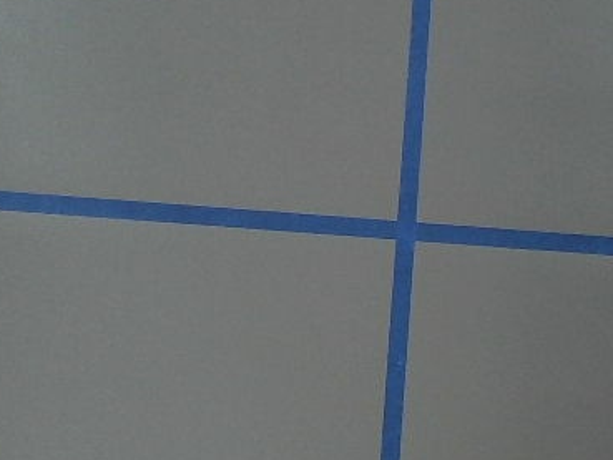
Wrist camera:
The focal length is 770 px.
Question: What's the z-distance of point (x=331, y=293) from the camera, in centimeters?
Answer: Looks like 40 cm.

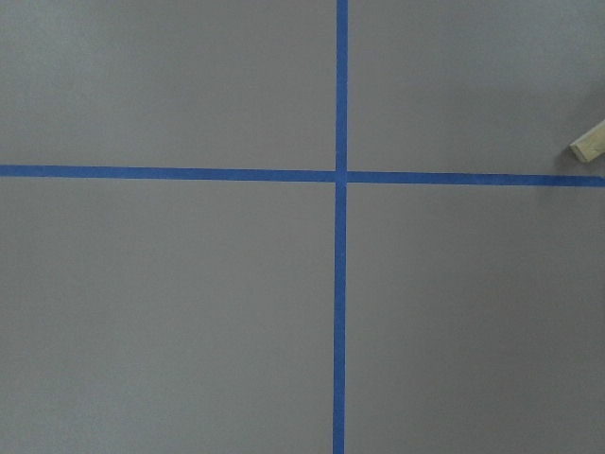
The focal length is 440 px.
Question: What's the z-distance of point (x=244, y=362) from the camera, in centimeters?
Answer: Looks like 38 cm.

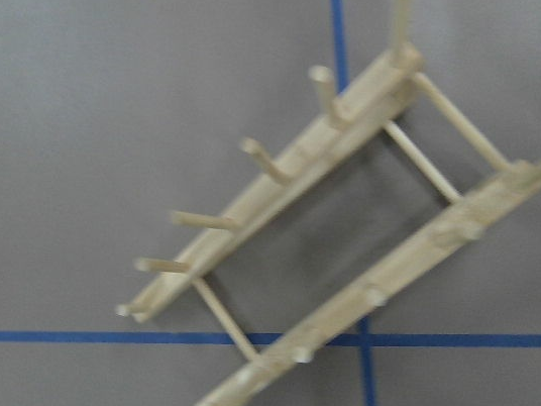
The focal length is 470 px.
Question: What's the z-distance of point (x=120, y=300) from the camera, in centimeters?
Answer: Looks like 44 cm.

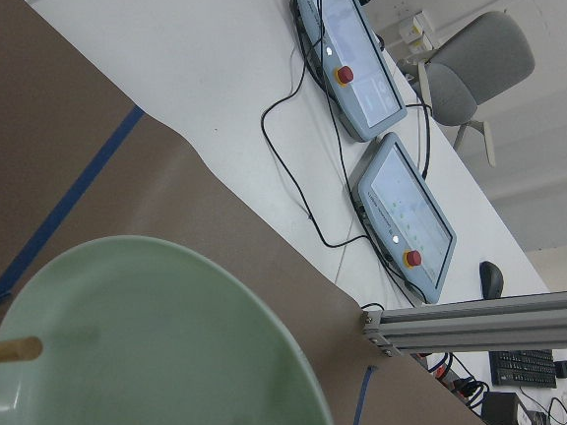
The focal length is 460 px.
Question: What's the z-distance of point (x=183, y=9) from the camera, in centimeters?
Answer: Looks like 63 cm.

